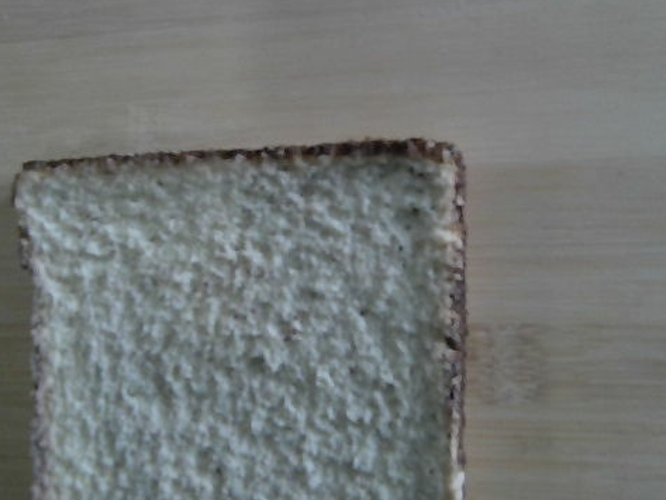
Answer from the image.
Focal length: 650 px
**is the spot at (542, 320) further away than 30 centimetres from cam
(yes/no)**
no

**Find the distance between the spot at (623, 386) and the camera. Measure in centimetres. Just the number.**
15.4

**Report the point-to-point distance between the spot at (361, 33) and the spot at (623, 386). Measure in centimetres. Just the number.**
10.6

